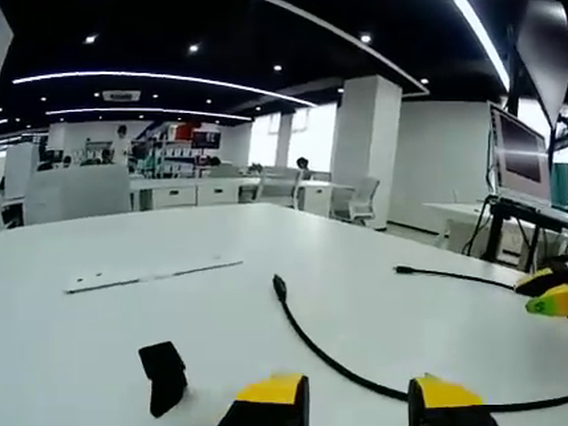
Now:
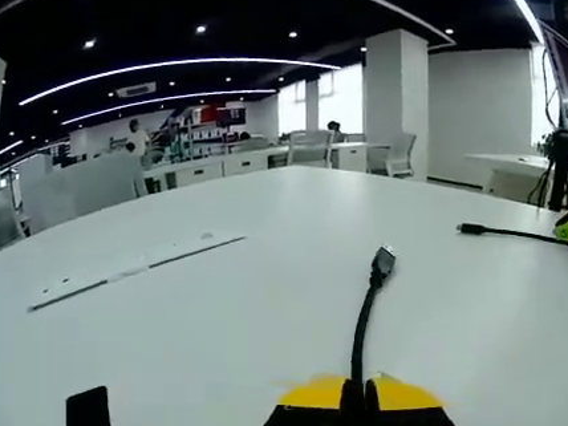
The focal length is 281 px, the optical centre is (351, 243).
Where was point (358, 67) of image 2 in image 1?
[333, 106]
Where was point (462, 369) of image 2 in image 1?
[385, 340]
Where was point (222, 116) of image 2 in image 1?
[198, 137]
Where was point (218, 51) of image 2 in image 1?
[205, 72]
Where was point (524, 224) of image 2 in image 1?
[451, 269]
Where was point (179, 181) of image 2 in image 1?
[156, 199]
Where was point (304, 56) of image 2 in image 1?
[283, 89]
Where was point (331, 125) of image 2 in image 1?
[300, 161]
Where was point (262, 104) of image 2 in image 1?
[236, 130]
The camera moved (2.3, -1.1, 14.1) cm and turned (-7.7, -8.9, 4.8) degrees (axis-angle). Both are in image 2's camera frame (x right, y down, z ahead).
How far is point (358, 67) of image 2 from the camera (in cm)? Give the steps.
Match in image 1: (333, 106)
Lens distortion: too large to triangulate
Depth by eye: about 511.2 cm
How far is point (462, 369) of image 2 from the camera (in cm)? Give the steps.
Match in image 1: (385, 340)
Lens distortion: too large to triangulate
Depth by eye: about 13.1 cm
